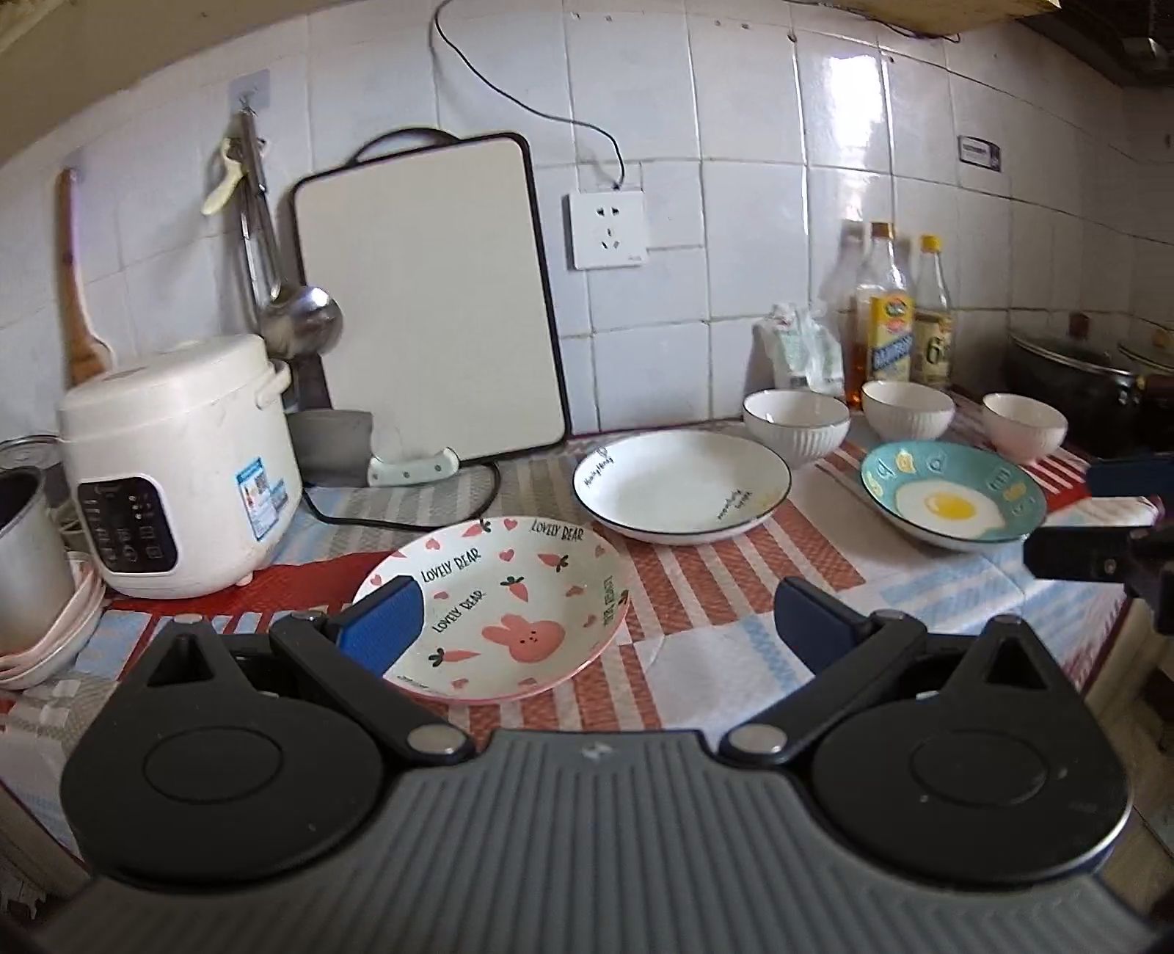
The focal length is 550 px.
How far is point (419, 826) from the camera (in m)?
0.045
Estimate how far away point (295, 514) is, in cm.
55.3
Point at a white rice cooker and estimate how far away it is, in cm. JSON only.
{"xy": [177, 452], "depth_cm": 35.0}
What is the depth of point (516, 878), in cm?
3.9
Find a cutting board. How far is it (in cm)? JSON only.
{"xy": [425, 243], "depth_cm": 54.7}
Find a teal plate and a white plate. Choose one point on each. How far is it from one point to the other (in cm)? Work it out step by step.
Teal plate: pixel (952, 494), depth ≈ 46.0 cm
White plate: pixel (674, 488), depth ≈ 53.5 cm
Offset in the image plane ≈ 27.7 cm
Depth offset = 53.5 - 46.0 = 7.5 cm
Distance = √(offset in the image plane² + depth offset²) = √(27.7² + 7.5²) = 28.7 cm
